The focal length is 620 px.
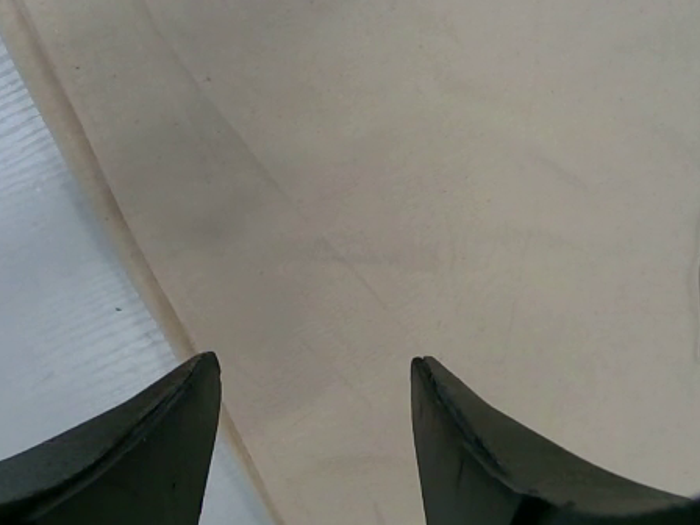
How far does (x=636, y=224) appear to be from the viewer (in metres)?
0.285

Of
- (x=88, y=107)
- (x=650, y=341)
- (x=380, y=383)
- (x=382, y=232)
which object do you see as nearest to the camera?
(x=88, y=107)

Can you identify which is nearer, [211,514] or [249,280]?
[249,280]

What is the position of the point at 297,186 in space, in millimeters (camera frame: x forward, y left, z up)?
(237, 20, 29)

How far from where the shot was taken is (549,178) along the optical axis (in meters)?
0.266

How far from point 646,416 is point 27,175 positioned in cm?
31.3

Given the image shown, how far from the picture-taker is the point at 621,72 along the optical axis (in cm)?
26.1

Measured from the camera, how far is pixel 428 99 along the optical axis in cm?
24.1

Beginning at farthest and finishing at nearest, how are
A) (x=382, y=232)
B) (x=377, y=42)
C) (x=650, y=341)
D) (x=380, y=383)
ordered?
(x=650, y=341)
(x=380, y=383)
(x=382, y=232)
(x=377, y=42)

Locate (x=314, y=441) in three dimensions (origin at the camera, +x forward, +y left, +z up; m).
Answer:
(0.271, 0.016, -0.080)

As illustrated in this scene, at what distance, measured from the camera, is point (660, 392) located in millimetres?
322

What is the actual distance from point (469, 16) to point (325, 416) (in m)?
0.173

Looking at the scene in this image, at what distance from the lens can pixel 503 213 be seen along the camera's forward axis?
0.868 ft

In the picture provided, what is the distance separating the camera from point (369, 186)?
0.245 metres

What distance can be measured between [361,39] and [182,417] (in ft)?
0.535

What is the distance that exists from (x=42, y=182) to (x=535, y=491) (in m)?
0.201

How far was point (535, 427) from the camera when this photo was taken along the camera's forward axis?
305 mm

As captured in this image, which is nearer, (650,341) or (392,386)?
(392,386)

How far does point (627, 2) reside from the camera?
0.253 m

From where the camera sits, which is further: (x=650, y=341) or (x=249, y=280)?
(x=650, y=341)

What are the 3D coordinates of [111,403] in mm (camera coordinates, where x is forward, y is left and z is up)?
(243, 96, -57)

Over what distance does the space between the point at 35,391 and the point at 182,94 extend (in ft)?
0.417

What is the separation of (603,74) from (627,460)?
20.4cm
